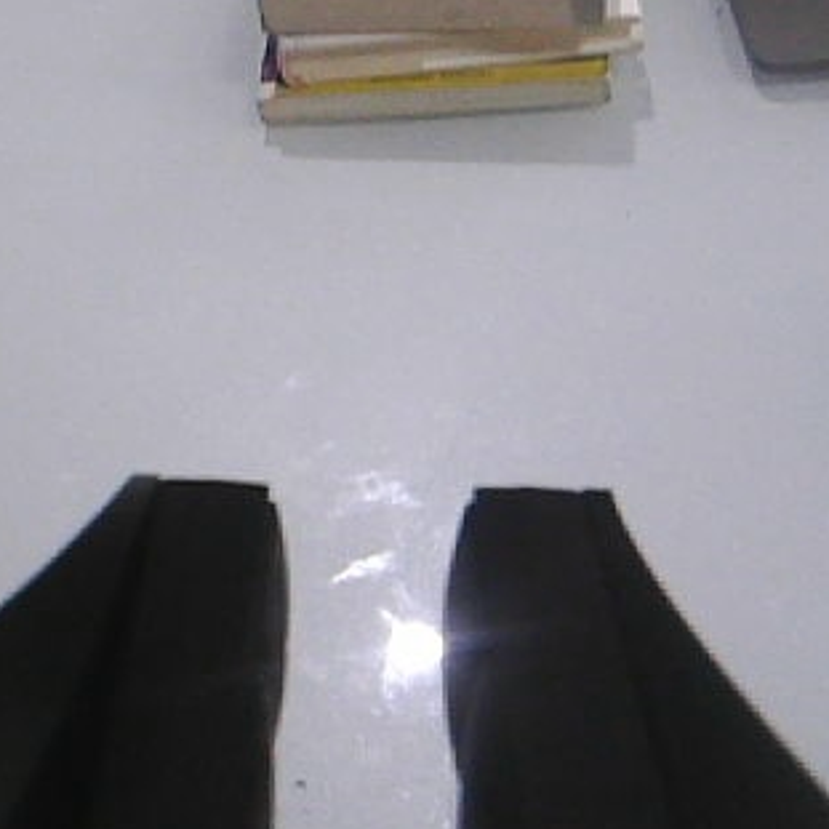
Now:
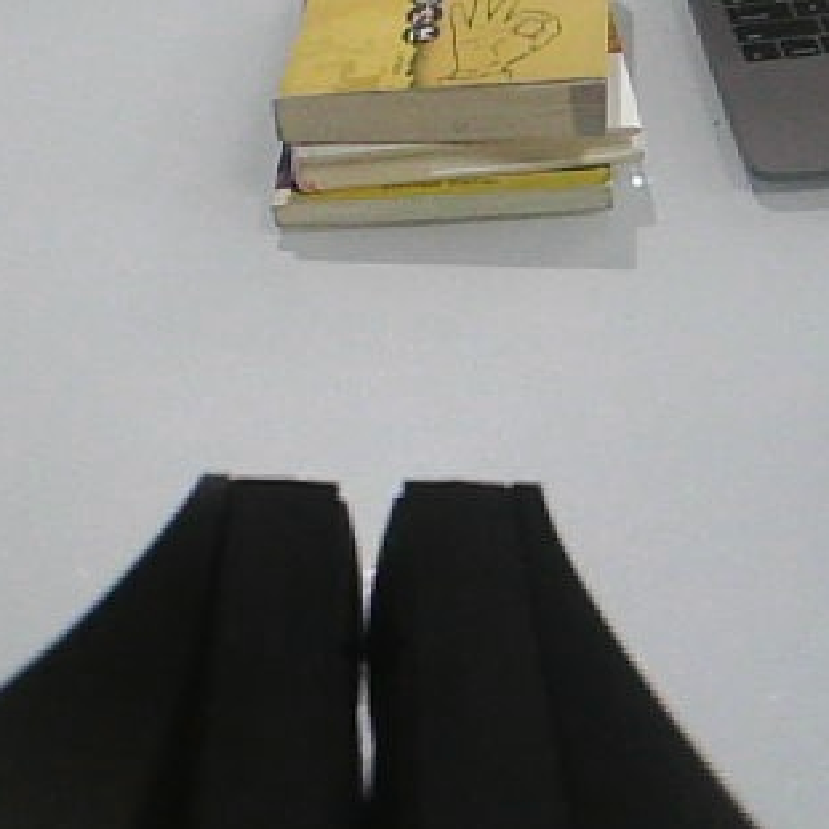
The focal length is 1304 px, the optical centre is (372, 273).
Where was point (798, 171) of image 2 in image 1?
[802, 62]
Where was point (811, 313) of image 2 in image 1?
[814, 208]
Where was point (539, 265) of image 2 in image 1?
[534, 160]
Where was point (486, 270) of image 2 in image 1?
[479, 166]
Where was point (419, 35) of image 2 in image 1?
out of view
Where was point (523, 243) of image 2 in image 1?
[517, 138]
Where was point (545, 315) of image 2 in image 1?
[539, 213]
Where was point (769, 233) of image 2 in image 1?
[771, 126]
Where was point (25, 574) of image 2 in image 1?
[6, 479]
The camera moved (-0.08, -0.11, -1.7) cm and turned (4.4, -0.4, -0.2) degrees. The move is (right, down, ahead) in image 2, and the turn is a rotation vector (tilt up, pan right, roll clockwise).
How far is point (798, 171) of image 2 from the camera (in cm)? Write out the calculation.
Match in image 1: (802, 62)
Lens distortion: small
Corrected for the turn = (802, 62) rotated by (-4.4, 0.4, 0.2) degrees = (809, 165)
Shift in x = 809 − 798 = 11 px
Pixels from centre = 809 − 372 = 437 px
Depth = (focal length × move right − pixels from centre × move ahead) ÷ shift = (1304 × (-0.08) − 437 × (-1.7)) ÷ 11 = (-104.32 − (-742.9)) ÷ 11 = 638.58 ÷ 11 = 58.1 cm
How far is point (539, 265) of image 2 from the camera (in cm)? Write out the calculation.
Match in image 1: (534, 160)
Lens distortion: small
Corrected for the turn = (534, 160) rotated by (-4.4, 0.4, 0.2) degrees = (543, 261)
Shift in x = 543 − 539 = 4 px, too small to triangulate
Depth ≈ 56.3 cm
